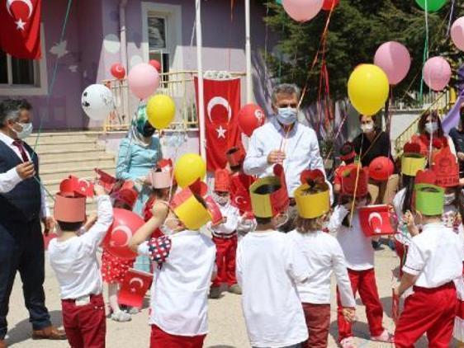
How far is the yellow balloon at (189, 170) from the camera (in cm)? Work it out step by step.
Endpoints: (187, 152), (187, 186)
Actual size ≈ 23.7 cm
Size in pixels = 186 - 152 = 34 px
Focal length ≈ 640 px
Depth = focal length · actual size / size in pixels = 640 · 23.7 / 34 = 446.1 cm
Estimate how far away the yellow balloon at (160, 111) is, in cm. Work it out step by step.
Endpoints: (160, 93), (160, 129)
Actual size ≈ 31.6 cm
Size in pixels = 129 - 93 = 36 px
Depth = focal length · actual size / size in pixels = 640 · 31.6 / 36 = 561.8 cm
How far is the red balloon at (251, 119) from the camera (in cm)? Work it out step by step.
Endpoints: (250, 103), (250, 136)
Actual size ≈ 37.5 cm
Size in pixels = 136 - 103 = 33 px
Depth = focal length · actual size / size in pixels = 640 · 37.5 / 33 = 727.3 cm
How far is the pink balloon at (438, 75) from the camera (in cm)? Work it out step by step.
Endpoints: (437, 56), (437, 91)
Actual size ≈ 35.2 cm
Size in pixels = 91 - 56 = 35 px
Depth = focal length · actual size / size in pixels = 640 · 35.2 / 35 = 643.7 cm
